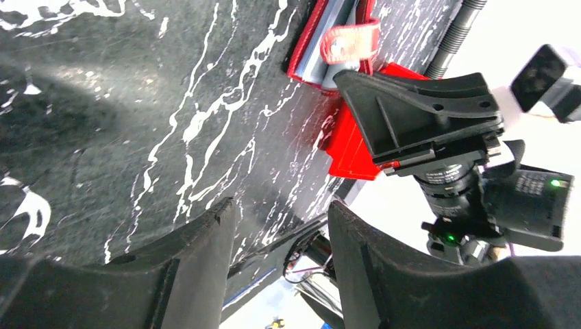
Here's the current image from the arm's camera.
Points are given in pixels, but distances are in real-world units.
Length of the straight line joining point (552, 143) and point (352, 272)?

871 mm

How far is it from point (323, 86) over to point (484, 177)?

173 mm

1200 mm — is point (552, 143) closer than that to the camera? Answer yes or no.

yes

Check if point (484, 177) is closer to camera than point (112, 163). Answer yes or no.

no

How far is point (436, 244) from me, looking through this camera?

323 mm

